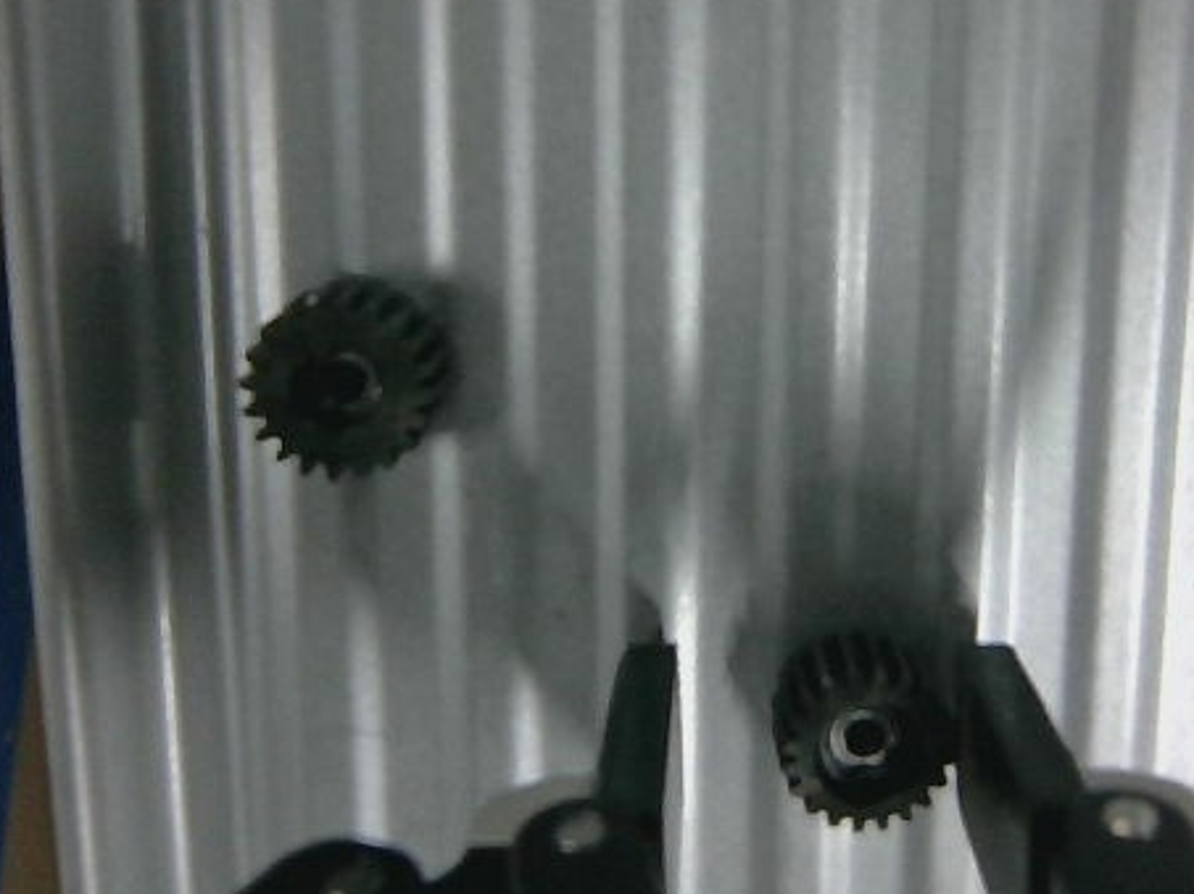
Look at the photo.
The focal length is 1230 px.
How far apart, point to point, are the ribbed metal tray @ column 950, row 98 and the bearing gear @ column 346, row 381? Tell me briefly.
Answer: 0.077 meters or so.
